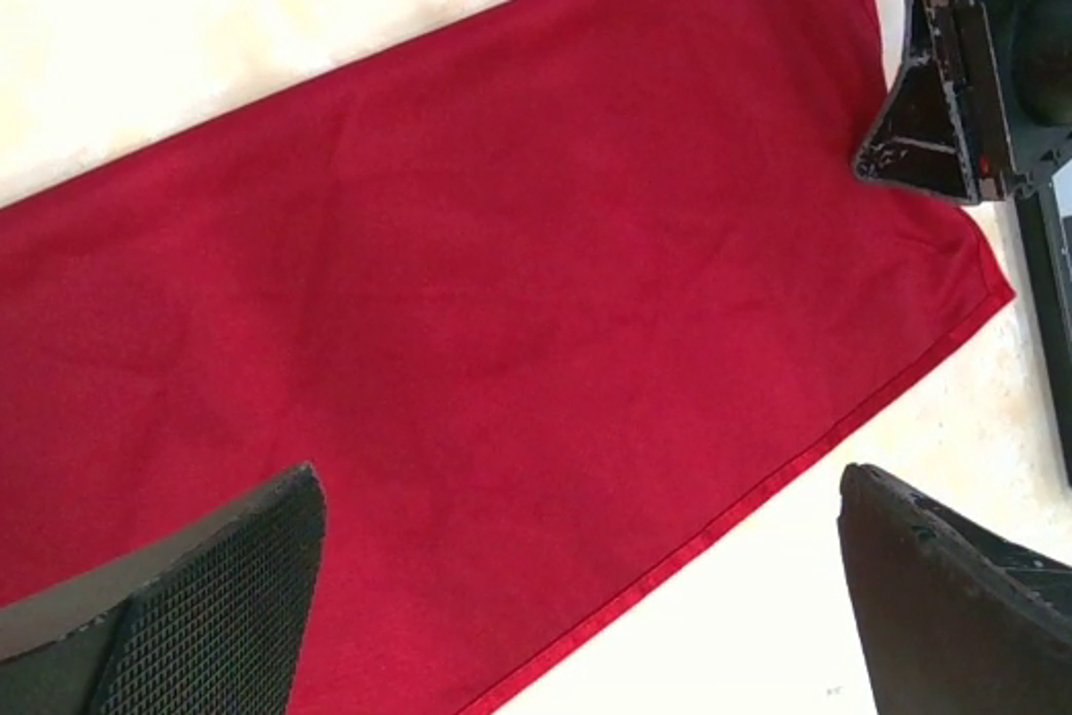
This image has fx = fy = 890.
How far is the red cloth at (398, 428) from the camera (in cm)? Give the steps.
True span ~ 23.6 cm
Edges: (258, 103), (513, 694)
Span in pixels = sqrt((513 - 258)**2 + (694 - 103)**2) = 644 px
Distance = focal length * true span / span in pixels = 890 * 23.6 / 644 = 32.6 cm
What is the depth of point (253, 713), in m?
0.117
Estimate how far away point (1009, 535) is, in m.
0.468
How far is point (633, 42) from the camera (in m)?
0.380
